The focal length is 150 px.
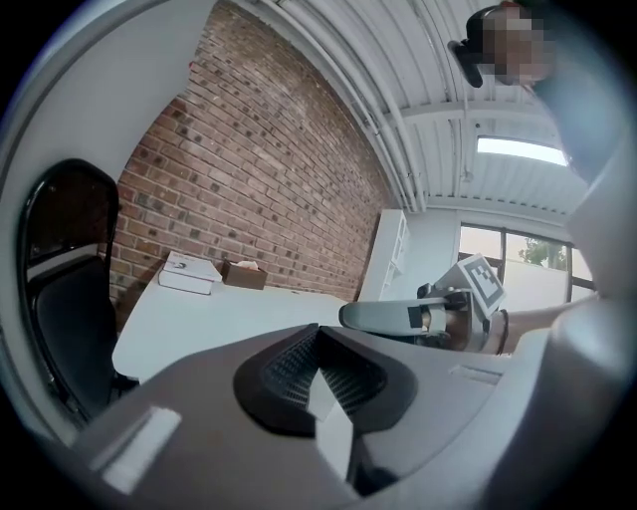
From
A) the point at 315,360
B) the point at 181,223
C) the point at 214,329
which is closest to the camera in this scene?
the point at 315,360

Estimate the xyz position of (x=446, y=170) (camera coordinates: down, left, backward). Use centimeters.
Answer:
(-139.6, -216.2, -188.8)

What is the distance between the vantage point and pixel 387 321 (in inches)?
4.94

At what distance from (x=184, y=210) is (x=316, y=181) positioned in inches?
34.38

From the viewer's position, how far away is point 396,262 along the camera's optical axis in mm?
1885

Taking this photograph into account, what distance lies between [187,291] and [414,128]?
2686 millimetres

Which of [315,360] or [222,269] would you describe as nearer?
[315,360]

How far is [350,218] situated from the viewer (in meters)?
1.50

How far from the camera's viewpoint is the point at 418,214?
2.75 metres

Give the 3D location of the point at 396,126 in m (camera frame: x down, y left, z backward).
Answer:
(-1.537, -0.943, -1.365)

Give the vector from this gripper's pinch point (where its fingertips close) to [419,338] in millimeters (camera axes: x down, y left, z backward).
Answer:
(36, -98, -17)

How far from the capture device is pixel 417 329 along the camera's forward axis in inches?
4.48

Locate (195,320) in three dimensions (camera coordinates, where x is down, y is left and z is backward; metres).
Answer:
(0.159, 0.290, -0.279)

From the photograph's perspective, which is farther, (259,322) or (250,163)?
(250,163)

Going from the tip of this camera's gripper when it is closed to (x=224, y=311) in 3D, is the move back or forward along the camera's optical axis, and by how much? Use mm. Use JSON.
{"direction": "forward", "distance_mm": 278}

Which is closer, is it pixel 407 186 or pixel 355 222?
pixel 355 222

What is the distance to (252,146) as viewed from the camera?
69.1 centimetres

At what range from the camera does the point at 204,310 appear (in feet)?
1.11

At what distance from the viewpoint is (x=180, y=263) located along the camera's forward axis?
42.1cm

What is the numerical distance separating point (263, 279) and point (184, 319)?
1.603ft

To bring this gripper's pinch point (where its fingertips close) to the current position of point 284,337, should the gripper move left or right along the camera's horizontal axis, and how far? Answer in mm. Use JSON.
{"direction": "left", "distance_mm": 29}

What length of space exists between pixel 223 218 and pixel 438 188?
352.0cm

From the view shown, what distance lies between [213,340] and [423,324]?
0.36 meters

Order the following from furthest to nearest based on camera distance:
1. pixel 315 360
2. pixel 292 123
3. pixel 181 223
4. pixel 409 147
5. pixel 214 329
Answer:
1. pixel 409 147
2. pixel 292 123
3. pixel 181 223
4. pixel 214 329
5. pixel 315 360

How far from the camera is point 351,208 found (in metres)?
1.48

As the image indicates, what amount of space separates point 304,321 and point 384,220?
1.73 metres

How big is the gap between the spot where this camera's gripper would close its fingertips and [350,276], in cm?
163.7
